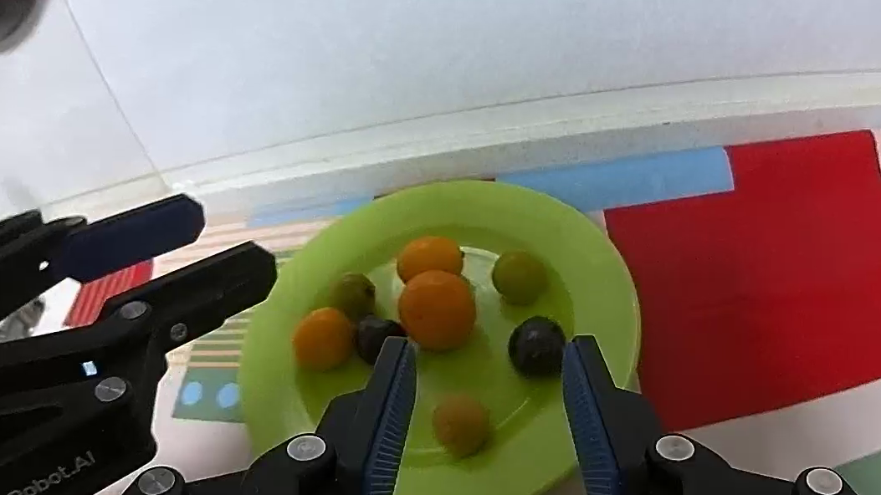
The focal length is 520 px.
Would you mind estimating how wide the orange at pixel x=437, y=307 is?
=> around 0.04 m
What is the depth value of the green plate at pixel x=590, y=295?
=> around 0.26 m
